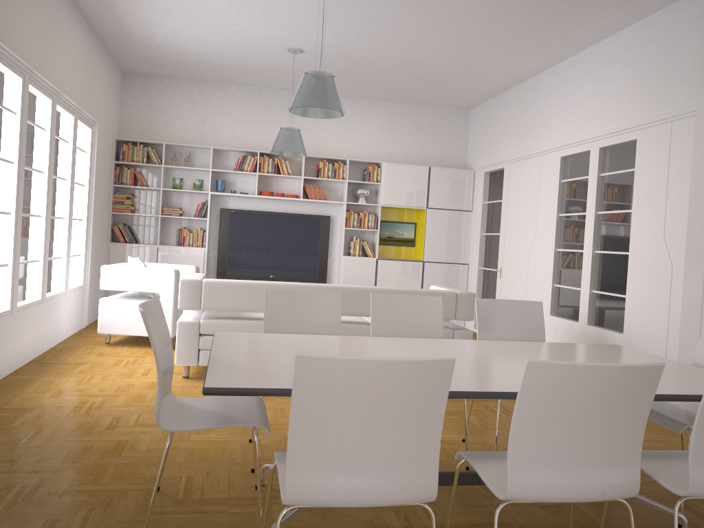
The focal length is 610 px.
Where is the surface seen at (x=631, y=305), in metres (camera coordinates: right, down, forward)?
(2.59, 0.50, 5.65)

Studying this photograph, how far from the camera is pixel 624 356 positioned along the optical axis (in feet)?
10.8

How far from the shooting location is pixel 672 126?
5.25 metres

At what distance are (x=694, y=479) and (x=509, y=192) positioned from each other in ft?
21.5

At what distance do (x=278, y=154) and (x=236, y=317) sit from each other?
286 cm

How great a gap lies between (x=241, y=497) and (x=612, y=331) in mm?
4354

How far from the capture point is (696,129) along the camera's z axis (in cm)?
475

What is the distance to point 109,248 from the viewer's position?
857cm

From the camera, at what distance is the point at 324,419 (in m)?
1.77

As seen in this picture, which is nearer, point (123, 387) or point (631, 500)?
point (631, 500)

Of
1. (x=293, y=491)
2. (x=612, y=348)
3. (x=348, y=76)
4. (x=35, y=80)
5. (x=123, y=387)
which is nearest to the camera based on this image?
(x=293, y=491)

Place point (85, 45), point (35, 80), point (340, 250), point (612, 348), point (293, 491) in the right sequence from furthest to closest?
point (340, 250), point (85, 45), point (35, 80), point (612, 348), point (293, 491)

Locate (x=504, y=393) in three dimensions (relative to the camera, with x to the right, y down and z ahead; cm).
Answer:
(57, 53, 228)

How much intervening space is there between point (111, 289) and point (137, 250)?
2422 mm

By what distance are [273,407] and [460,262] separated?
5.65 metres

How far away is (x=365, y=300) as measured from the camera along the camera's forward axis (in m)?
5.36

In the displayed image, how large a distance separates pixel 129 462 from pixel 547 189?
5.68 m

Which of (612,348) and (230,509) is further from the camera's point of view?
(612,348)

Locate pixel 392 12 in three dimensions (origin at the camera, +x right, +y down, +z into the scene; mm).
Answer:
(393, -2328, 5951)

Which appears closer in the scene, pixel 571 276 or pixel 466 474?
pixel 466 474

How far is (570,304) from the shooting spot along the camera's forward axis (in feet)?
22.1

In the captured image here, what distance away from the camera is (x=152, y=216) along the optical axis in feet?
28.4

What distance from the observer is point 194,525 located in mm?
2593
